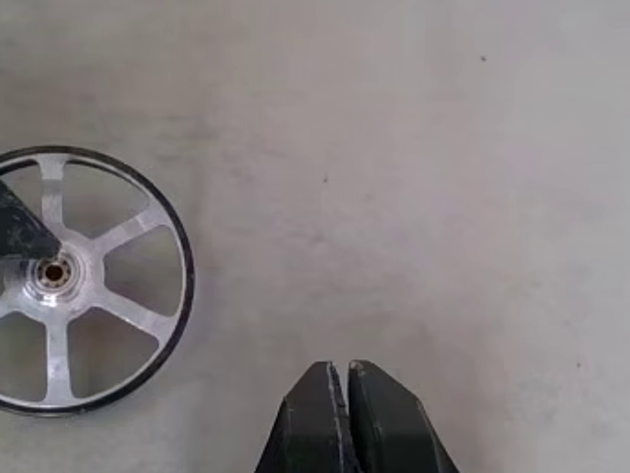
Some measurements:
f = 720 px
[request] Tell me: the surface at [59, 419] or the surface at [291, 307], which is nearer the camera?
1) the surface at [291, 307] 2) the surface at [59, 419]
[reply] 2
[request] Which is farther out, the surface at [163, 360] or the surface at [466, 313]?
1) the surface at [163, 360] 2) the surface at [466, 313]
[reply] 2
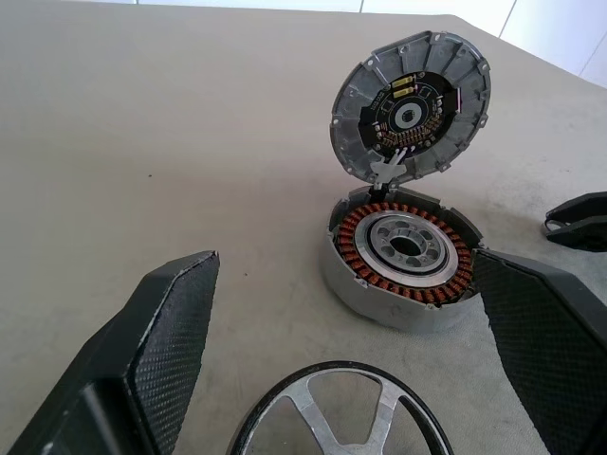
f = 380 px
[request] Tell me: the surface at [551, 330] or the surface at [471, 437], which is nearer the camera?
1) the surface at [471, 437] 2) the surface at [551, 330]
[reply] 2
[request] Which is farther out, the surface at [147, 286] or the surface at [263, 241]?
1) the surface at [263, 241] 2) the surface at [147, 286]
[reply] 1
